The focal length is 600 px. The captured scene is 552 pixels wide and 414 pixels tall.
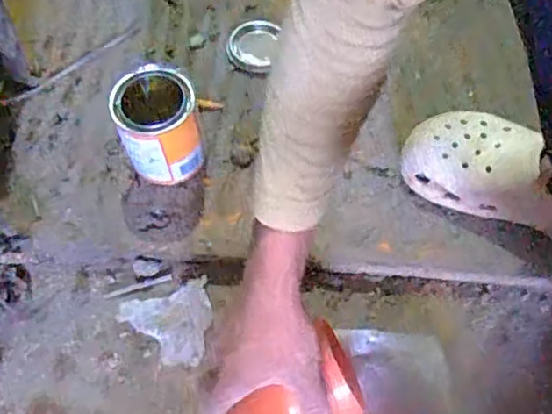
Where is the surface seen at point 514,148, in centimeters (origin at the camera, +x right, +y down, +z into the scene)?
(24.6, -6.0, 61.8)

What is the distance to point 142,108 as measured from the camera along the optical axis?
23.21 inches

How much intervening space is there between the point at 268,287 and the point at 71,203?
0.225 metres

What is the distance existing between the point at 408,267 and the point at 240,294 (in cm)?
17.8

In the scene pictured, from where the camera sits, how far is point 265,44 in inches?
28.61

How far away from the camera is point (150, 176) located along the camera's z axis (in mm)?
633

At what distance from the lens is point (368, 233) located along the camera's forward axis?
63.3 cm

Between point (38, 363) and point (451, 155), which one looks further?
point (451, 155)

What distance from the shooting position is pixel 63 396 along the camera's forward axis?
56.4 cm

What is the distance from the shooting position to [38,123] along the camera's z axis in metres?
0.660

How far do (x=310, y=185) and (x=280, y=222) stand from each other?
5.2cm

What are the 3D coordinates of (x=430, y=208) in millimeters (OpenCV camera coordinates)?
(163, 1, 634)

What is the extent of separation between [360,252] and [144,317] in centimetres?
23.0

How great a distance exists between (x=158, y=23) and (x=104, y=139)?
17.2cm

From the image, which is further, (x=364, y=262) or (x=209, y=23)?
(x=209, y=23)

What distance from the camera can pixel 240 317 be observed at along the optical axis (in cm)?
60.1

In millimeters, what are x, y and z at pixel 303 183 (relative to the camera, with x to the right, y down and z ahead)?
(29, -25, 649)

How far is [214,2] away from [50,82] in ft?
0.739

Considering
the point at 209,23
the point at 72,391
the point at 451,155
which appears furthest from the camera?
the point at 209,23

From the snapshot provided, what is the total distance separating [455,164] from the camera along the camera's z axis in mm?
628

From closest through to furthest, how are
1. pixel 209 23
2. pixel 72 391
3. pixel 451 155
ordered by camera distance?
1. pixel 72 391
2. pixel 451 155
3. pixel 209 23

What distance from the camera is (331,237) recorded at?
0.628 m
